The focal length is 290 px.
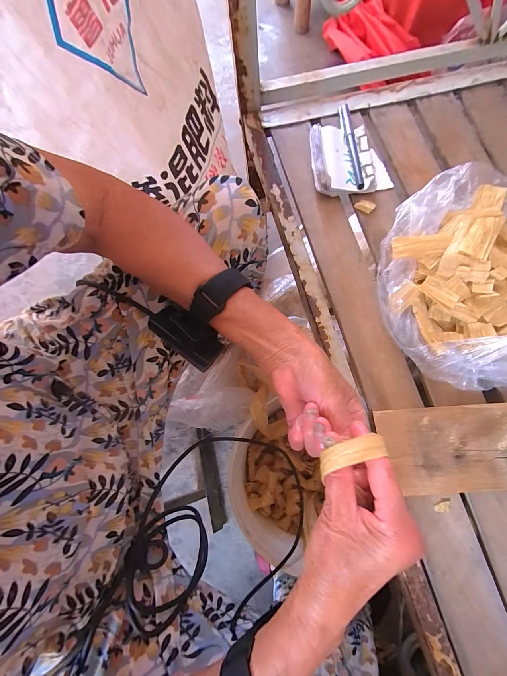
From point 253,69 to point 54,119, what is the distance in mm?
267

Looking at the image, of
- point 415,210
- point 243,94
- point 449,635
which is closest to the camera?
point 449,635

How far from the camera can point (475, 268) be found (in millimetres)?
293

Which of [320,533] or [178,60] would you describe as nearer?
[320,533]

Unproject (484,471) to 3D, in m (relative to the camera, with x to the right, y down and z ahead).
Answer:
(0.234, 0.136, 0.256)

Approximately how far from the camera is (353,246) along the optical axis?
0.373 metres

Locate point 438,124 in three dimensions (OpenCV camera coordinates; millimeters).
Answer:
(275, -308, 429)

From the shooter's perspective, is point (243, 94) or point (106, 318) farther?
point (243, 94)

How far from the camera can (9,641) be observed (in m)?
0.174

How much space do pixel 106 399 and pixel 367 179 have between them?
418 mm

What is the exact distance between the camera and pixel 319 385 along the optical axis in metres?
0.233

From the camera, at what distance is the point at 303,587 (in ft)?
0.564

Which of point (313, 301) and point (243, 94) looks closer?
point (313, 301)

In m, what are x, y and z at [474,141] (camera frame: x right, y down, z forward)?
(0.321, -0.276, 0.411)

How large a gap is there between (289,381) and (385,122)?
1.392 ft

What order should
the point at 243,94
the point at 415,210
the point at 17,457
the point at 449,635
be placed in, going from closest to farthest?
the point at 17,457
the point at 449,635
the point at 415,210
the point at 243,94

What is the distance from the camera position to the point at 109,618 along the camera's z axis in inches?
9.66

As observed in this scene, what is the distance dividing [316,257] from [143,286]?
8.22 inches

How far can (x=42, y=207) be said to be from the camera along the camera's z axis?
8.46 inches

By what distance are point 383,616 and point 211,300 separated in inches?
27.03

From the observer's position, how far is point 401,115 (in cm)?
43.6

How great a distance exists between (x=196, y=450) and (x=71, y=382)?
391mm

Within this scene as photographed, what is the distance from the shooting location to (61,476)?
0.791 feet
